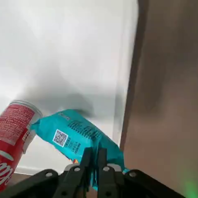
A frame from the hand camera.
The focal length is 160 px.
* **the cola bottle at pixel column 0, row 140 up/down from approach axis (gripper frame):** 0.6 centimetres up.
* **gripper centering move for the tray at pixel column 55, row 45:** 4.3 centimetres to the left, then 10.9 centimetres up.
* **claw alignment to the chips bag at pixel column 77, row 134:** 1.9 centimetres to the left, then 2.0 centimetres up.
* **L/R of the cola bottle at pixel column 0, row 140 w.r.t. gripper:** Left.
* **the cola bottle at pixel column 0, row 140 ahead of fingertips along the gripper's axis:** 2.3 centimetres.
